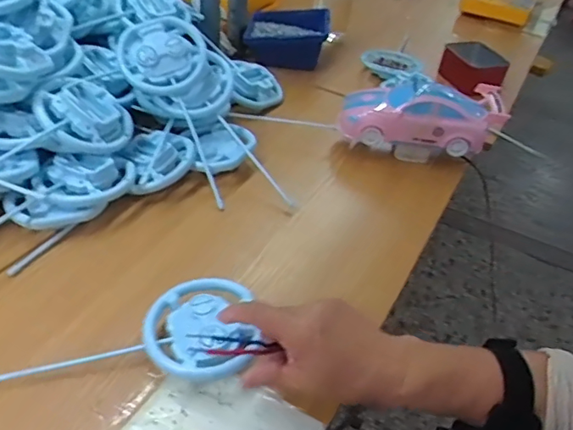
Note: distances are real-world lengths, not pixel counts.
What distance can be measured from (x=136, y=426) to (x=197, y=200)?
279 mm

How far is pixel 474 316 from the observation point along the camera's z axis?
57.80 inches

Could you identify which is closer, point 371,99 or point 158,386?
point 158,386

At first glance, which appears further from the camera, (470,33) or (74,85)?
(470,33)

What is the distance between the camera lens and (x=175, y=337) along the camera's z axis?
0.45 m

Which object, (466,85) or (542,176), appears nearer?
(466,85)

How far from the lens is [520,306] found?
150.1cm

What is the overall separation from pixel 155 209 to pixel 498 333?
1.18 metres

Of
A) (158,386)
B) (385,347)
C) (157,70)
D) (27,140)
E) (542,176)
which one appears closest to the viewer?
(385,347)

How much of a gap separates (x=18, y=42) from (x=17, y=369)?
0.33 m

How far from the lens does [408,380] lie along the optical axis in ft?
1.22

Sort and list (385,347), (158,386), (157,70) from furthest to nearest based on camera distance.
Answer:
(157,70) > (158,386) > (385,347)

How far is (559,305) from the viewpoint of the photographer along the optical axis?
4.947ft

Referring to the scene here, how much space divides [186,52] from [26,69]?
0.18m

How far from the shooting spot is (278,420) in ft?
1.37

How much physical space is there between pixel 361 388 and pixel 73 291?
29.7 cm

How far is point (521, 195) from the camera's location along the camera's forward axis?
185.9 centimetres

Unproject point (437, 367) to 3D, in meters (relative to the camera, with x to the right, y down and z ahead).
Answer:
(0.111, 0.112, 0.380)

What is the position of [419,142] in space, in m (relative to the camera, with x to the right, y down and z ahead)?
(0.170, -0.093, 0.667)

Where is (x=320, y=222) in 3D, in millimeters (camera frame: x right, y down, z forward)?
(42, 9, 640)

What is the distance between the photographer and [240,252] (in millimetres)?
575

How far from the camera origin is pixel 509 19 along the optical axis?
0.95m

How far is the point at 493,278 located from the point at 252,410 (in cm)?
128.5
